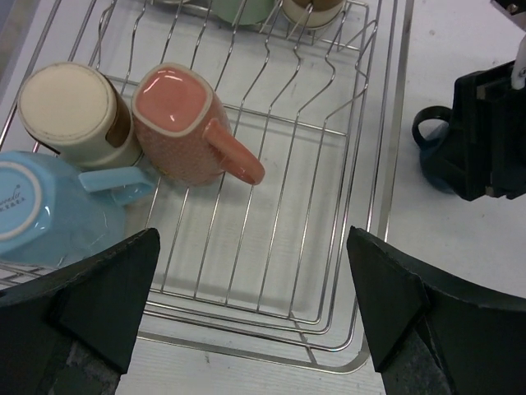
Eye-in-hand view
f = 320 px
Operator: Does the direction the gripper faces take it within 3 centimetres of the salmon-pink mug @ 185,123?
Robot: no
Operator: Estimate how much forward motion is left before the fingertips draw even with the salmon-pink mug @ 185,123. A rough figure will do. Don't use digits.
Robot: ten centimetres
Operator: On which side, left or right, of the fingers is the light blue mug @ 41,215?
Robot: left
Operator: L/R offset to the beige-and-brown cup @ 75,112 from the tips? A rough figure will do. Don't use digits.
Robot: thirteen centimetres left
Operator: Robot, how far forward along the gripper's pointing direction is the light blue mug @ 41,215 from your fingertips? A rough figure will do. Don't use digits.
Robot: four centimetres
Operator: gripper pushed 7 centimetres where it points... still short of the beige-and-brown cup @ 75,112?
Robot: yes
